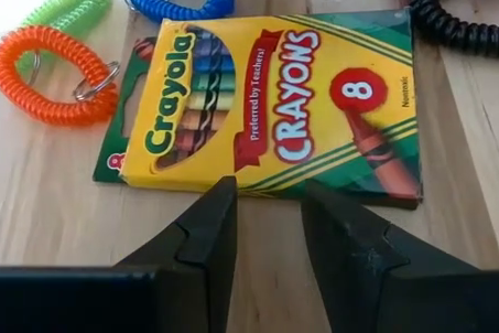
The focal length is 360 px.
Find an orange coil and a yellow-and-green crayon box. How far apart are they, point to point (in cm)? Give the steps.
Orange coil: pixel (32, 39), depth ≈ 15.9 cm
Yellow-and-green crayon box: pixel (277, 101), depth ≈ 12.4 cm
Gap in the image plane ≈ 11.1 cm
Depth gap = 15.9 - 12.4 = 3.5 cm
Distance = √(gap in the image plane² + depth gap²) = √(11.1² + 3.5²) = 11.6 cm
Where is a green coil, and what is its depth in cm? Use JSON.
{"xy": [72, 12], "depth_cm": 18.2}
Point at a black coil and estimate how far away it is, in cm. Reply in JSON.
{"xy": [485, 40], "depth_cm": 12.3}
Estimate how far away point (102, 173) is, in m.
0.14
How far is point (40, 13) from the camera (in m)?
0.19
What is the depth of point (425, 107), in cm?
12.6
